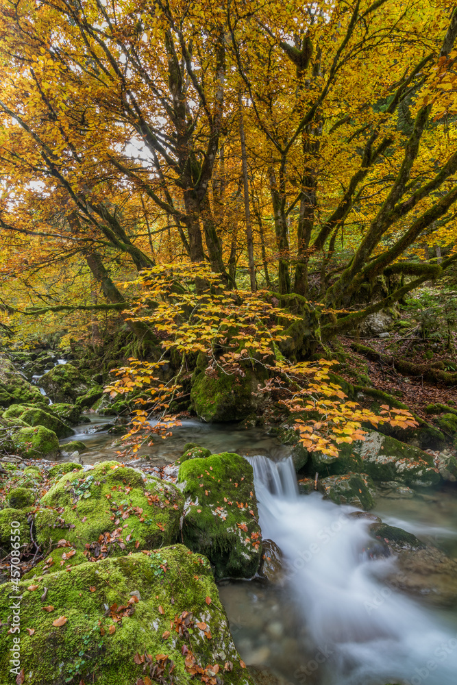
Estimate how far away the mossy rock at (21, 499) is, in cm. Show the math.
Endpoints: (7, 498), (35, 498)
Actual size ≈ 31.0 cm
Apparent size = 35 − 7 = 28 px
Focal length ≈ 290 px
Depth = focal length × actual size / apparent size = 290 × 31.0 / 28 = 321.1 cm
